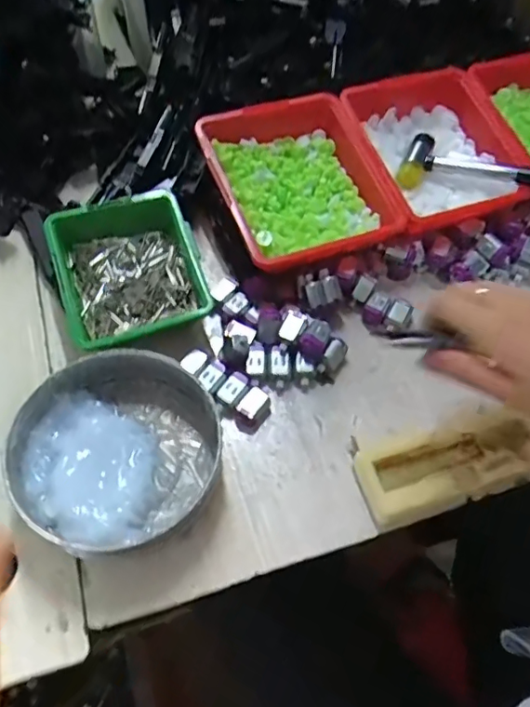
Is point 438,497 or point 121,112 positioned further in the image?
point 121,112

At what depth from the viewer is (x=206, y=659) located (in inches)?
25.46

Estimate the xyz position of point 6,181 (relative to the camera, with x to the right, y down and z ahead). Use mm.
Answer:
(-246, -164, 522)

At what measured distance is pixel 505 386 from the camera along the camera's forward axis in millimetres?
329

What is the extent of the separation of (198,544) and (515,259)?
379 mm

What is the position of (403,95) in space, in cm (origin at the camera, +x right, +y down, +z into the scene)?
(14.6, -27.3, 57.8)

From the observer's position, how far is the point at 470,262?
0.491 metres

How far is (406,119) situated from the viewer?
56.4 centimetres

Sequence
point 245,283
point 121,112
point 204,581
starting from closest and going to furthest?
point 204,581 → point 245,283 → point 121,112

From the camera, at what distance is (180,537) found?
0.373m

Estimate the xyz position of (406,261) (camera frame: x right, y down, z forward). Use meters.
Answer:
(0.128, -0.083, 0.495)

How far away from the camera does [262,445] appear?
16.00 inches

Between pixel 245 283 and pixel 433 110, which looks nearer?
pixel 245 283

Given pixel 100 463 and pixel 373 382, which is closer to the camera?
pixel 100 463

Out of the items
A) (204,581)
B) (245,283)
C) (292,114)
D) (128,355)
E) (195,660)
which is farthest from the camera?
(195,660)

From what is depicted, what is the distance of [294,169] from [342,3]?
246 millimetres

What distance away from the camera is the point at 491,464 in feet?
1.264

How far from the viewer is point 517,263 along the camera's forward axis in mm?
509

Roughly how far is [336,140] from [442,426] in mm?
294

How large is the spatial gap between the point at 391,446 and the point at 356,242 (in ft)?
0.580

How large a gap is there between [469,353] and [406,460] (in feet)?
0.321

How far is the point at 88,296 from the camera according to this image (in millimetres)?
440

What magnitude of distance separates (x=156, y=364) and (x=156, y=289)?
0.256 ft
